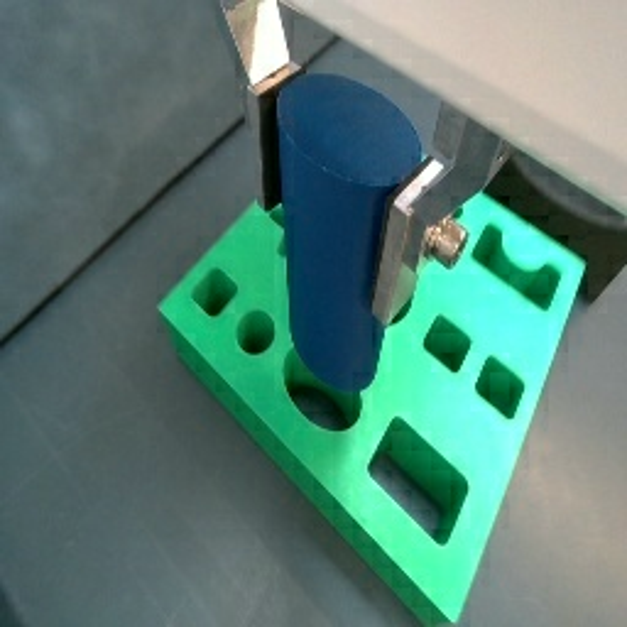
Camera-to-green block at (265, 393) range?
24.2 cm

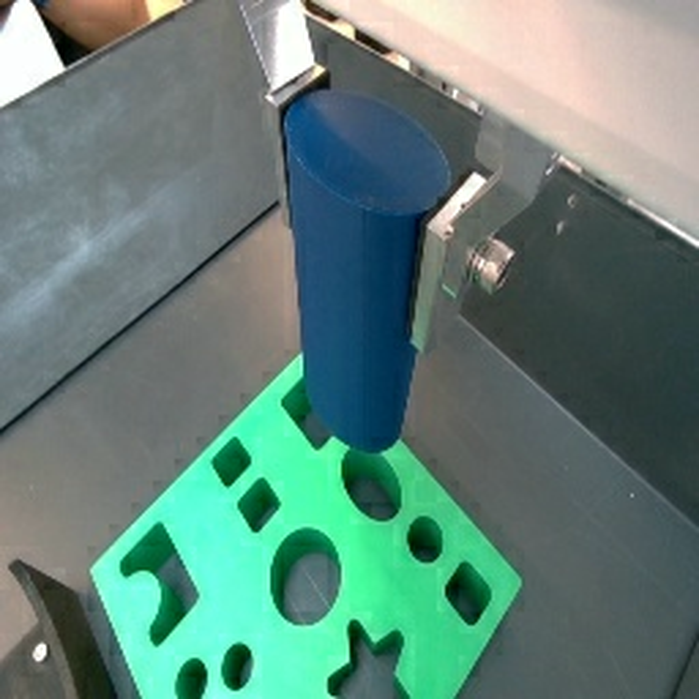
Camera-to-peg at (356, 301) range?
13.1 cm

